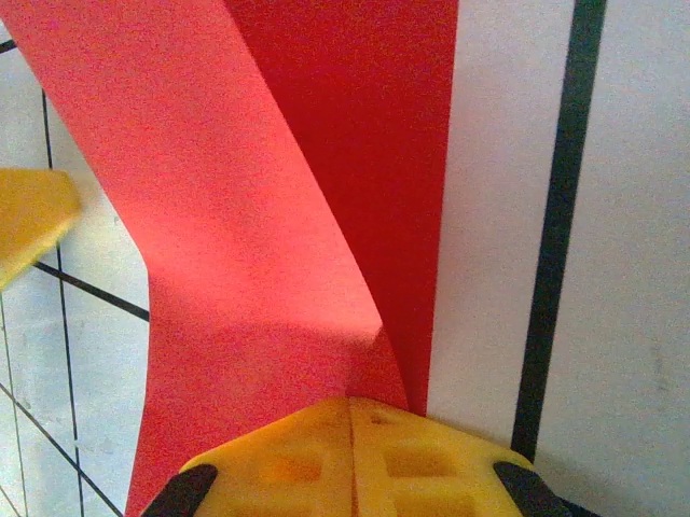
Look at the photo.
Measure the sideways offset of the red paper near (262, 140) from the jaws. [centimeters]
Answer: 1.8 centimeters to the left.
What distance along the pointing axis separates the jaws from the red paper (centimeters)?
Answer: 1.4 centimeters.
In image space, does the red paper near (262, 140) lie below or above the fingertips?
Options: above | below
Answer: above
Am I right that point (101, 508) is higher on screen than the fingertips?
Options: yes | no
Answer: no
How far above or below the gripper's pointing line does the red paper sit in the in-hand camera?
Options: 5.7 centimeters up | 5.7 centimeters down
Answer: 5.7 centimeters up
